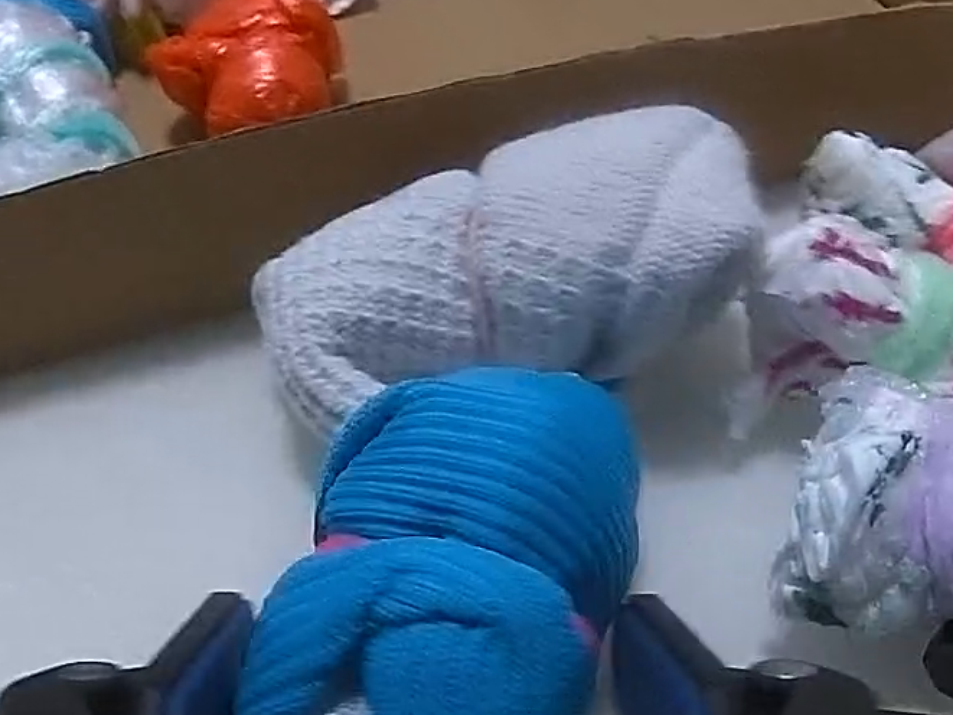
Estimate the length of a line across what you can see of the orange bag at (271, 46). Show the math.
Real size ≈ 4.9 cm
Endpoints: (155, 77), (335, 30)
Size in pixels = √((335 - 155)² + (77 - 30)²) = 186 px
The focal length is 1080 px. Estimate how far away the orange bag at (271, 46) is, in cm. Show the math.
Distance from the camera = focal length · real size / size in pixels = 1080 · 4.9 / 186 = 28.5 cm
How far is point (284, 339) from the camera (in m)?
0.185
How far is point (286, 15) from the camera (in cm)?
26.7
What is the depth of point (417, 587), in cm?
12.3
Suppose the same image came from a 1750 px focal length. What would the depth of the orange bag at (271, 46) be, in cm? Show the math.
Distance from the camera = focal length · real size / size in pixels = 1750 · 4.9 / 186 = 46.1 cm
